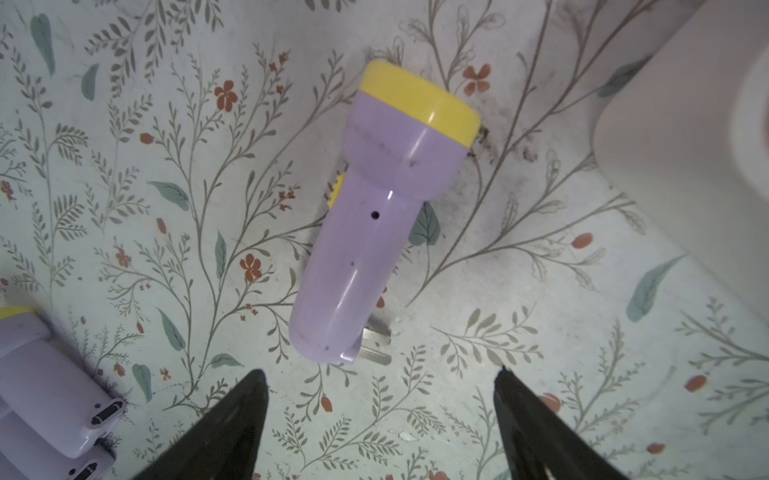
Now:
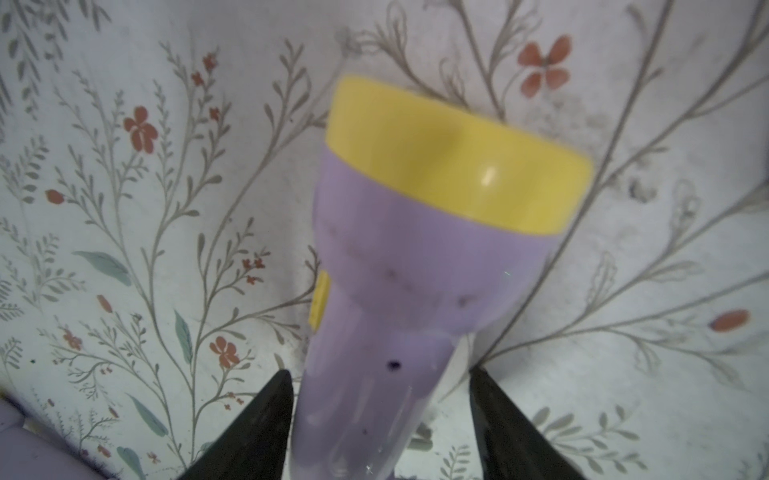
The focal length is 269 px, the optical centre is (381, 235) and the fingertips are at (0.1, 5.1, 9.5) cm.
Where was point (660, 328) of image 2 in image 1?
[544, 246]
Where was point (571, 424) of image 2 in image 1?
[494, 322]
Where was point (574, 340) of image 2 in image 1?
[495, 254]
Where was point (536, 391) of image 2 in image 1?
[471, 296]
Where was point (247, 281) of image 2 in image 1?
[280, 208]
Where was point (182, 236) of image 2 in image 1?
[238, 172]
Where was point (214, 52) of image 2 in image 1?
[287, 52]
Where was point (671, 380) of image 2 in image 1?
[553, 284]
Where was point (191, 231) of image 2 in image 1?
[246, 169]
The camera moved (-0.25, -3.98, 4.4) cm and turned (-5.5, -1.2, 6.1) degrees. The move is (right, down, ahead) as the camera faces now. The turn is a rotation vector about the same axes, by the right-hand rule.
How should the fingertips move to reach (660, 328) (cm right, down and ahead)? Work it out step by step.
Match in image 1: (544, 246)
Lens distortion: small
With the camera's turn undone = (544, 246) rotated by (5.5, 1.2, -6.1) degrees = (551, 202)
Disparity in y = 202 - 328 = -126 px
Pixels from centre = 202 - 235 = -33 px
Depth = (focal length * move down - pixels from centre * move ahead) / disparity = (269 * (-3.98) - (-33) * 4.4) / (-126) = (-1070.62 - (-145.2)) / (-126) = -925.42 / (-126) = 7.3 cm
Right of the camera = (x - centre x) * depth / focal length = (660 - 381) * 7.3 / 269 = 7.6 cm
Down from the camera = (y - centre y) * depth / focal length = (328 - 235) * 7.3 / 269 = 2.5 cm
From the fingertips = (right, down, depth) - fingertips = (7.6, 2.5, 7.3) - (0.1, 5.1, 9.5) = (7.5, -2.6, -2.2) cm
Between the fingers? no
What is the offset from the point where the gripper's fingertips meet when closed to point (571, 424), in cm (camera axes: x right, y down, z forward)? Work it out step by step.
Match in image 1: (494, 322)
Lens distortion: small
With the camera's turn undone = (494, 322) rotated by (5.5, 1.2, -6.1) degrees = (505, 282)
Disparity in y = 282 - 424 = -142 px
Pixels from centre = 282 - 235 = 47 px
Depth = (focal length * move down - pixels from centre * move ahead) / disparity = (269 * (-3.98) - 47 * 4.4) / (-142) = (-1070.62 - 206.8) / (-142) = -1277.42 / (-142) = 9.0 cm
Right of the camera ~ 6.4 cm
Down from the camera ~ 5.9 cm
From the fingertips = (right, down, depth) - fingertips = (6.4, 5.9, 9.0) - (0.1, 5.1, 9.5) = (6.3, 0.8, -0.5) cm
Between the fingers? no
